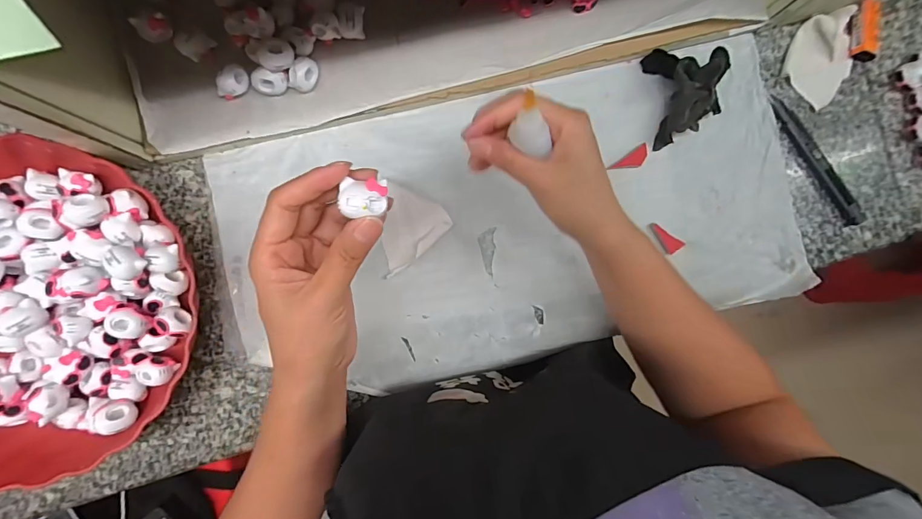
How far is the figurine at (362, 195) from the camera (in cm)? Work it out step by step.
Edge pixels: (337, 198), (388, 198)
True size ≈ 2.7 cm
Size in the image = 388 - 337 = 51 px
Focal length ≈ 410 px
Depth = focal length · true size / size in the image = 410 · 2.7 / 51 = 21.7 cm
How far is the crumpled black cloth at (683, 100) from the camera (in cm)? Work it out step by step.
Edge pixels: (657, 48), (657, 151)
True size ≈ 8.9 cm
Size in the image = 151 - 48 = 103 px
Depth = focal length · true size / size in the image = 410 · 8.9 / 103 = 35.4 cm
